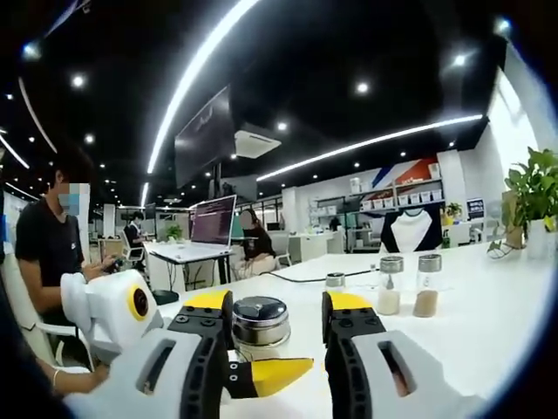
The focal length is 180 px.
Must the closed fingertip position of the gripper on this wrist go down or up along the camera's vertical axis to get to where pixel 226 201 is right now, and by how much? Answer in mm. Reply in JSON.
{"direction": "up", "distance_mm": 94}

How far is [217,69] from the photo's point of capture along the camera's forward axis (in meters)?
1.731

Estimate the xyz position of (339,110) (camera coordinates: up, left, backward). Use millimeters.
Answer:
(1794, -1129, -2847)

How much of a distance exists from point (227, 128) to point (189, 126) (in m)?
0.406

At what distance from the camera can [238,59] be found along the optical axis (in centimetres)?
163.8

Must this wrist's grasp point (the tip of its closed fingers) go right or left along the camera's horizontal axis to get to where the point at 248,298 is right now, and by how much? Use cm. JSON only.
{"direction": "left", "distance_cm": 3.6}

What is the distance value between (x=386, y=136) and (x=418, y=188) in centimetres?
192.6

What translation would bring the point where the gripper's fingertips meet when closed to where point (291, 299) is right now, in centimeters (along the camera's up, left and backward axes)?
(-20.4, -3.0, -35.4)

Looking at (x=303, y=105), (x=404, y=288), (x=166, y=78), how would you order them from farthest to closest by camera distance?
(x=303, y=105)
(x=166, y=78)
(x=404, y=288)

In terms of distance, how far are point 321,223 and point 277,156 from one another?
2.534 m

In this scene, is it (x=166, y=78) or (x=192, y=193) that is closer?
(x=166, y=78)

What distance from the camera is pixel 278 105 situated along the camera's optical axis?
267.6 centimetres

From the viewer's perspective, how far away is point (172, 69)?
58.71 inches

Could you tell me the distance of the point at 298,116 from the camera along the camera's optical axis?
303.6cm

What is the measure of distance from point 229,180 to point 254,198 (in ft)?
1.259

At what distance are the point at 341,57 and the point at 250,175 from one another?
78.70 inches

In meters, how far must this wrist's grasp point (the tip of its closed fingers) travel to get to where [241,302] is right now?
0.045

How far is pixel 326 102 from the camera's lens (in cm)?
263.7

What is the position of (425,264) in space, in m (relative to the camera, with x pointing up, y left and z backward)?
(-0.104, -0.283, -0.253)

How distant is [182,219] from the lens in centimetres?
521.8

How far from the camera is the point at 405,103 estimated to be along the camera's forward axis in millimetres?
2366

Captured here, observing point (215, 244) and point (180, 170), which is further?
point (180, 170)

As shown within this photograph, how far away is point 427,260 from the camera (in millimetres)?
252

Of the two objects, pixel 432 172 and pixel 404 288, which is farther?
pixel 432 172

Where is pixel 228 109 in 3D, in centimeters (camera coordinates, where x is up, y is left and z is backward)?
(42.9, 20.8, -68.7)

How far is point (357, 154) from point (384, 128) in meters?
1.478

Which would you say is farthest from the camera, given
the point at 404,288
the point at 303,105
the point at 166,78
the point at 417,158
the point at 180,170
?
the point at 417,158
